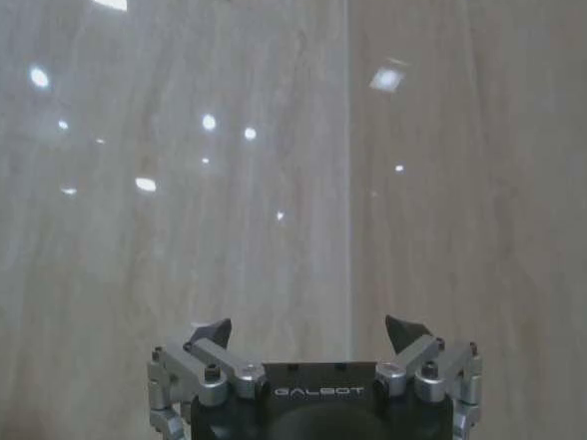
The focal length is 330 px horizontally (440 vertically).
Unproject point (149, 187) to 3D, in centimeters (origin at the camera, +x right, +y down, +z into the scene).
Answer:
(-18.8, -3.2, 42.4)

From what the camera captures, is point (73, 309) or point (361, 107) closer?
point (73, 309)

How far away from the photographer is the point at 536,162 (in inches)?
9.12

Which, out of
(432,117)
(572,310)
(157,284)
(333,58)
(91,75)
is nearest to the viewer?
(572,310)

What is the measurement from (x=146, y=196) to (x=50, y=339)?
0.16m

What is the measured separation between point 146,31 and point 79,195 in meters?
0.21

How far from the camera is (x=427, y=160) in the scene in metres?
0.35

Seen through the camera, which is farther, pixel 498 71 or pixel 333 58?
pixel 333 58

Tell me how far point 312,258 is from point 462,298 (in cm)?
20.9

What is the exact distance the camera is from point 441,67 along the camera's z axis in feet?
1.13

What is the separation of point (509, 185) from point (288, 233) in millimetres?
273

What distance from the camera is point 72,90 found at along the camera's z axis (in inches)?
16.94

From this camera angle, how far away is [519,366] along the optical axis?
0.742 ft

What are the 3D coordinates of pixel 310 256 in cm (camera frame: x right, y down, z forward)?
(2.4, 3.9, 45.4)

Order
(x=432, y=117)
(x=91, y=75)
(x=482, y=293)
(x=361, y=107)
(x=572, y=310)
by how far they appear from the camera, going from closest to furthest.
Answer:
(x=572, y=310) → (x=482, y=293) → (x=432, y=117) → (x=91, y=75) → (x=361, y=107)

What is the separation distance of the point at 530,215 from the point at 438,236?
3.81 inches

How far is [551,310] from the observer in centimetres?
21.0

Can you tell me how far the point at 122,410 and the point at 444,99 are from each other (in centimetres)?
42.1

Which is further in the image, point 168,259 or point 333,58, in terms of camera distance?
point 333,58

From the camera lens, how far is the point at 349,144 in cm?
53.3

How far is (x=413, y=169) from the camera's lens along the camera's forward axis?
377mm

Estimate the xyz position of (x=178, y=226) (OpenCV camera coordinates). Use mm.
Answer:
(-149, 7, 418)

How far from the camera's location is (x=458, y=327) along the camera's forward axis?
286 millimetres
